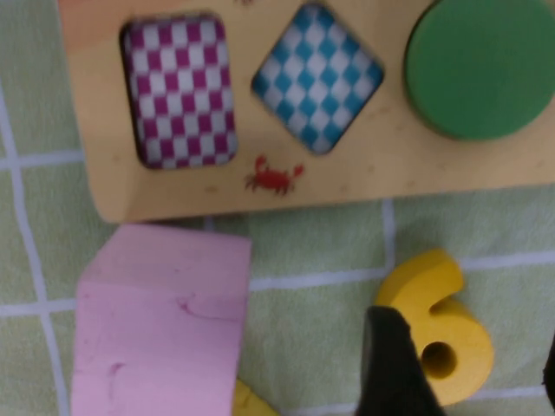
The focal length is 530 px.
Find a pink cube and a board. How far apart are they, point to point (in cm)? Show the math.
Pink cube: at (156, 329), depth: about 10.6 cm
Board: at (364, 174), depth: about 12.9 cm
Difference across the image: about 5.6 cm
Depth difference = 12.9 - 10.6 = 2.3 cm
Distance = sqrt(difference across the image^2 + depth difference^2) = sqrt(5.6^2 + 2.3^2) = 6.1 cm
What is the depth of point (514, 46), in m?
0.116
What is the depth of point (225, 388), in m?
0.109
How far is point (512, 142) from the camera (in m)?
0.128
